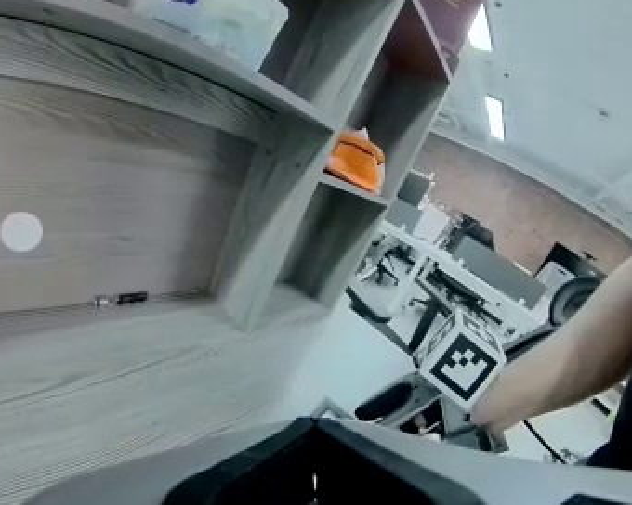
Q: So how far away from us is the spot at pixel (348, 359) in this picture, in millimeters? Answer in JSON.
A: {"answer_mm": 502}
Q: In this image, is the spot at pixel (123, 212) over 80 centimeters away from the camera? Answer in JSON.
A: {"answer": false}
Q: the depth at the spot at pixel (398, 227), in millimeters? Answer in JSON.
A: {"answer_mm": 2680}
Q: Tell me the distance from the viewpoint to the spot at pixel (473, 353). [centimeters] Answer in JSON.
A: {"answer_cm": 24.6}
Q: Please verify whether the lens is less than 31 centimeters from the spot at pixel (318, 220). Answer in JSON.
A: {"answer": false}
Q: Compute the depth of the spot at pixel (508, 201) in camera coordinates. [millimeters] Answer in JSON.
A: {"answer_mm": 4238}
